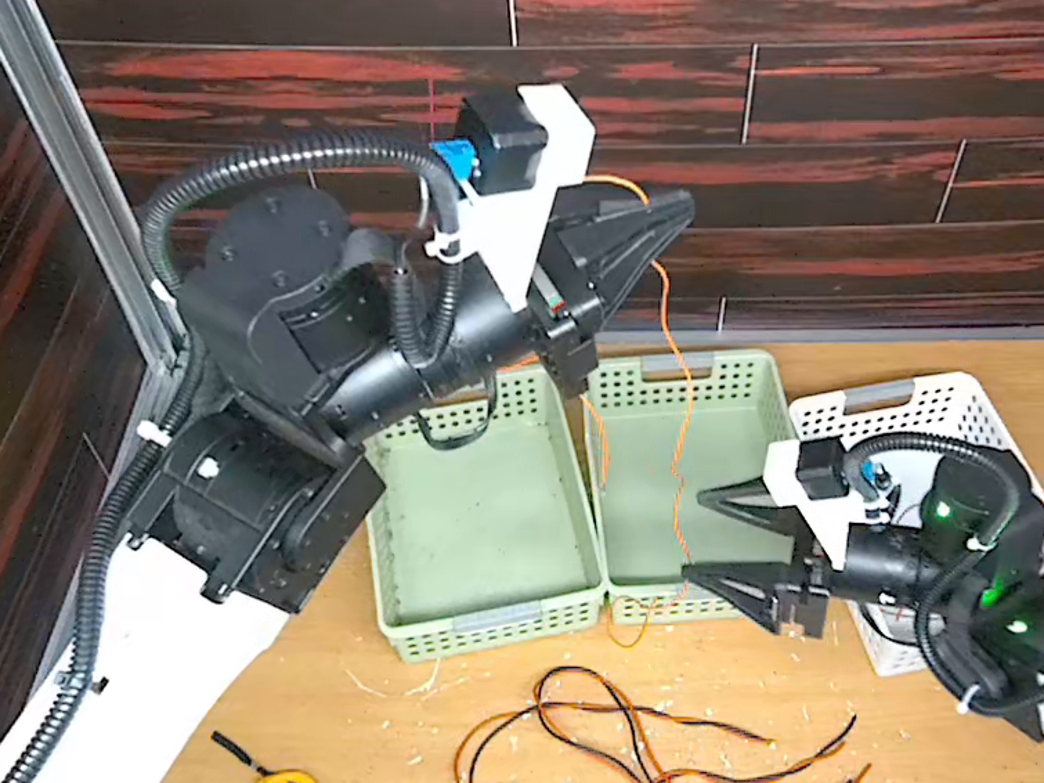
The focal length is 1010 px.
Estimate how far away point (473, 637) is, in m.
0.943
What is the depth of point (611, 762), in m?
0.881
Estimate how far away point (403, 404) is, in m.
0.462
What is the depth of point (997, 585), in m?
0.623
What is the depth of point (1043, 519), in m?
0.596
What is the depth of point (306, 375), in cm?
41.3
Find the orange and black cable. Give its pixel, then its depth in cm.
(528, 780), 89.4 cm
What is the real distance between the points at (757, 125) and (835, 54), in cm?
10.1
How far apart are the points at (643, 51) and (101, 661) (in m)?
0.739
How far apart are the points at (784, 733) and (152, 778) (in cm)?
61.6
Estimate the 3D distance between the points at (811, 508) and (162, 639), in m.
0.385
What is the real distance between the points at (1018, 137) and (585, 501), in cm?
57.7
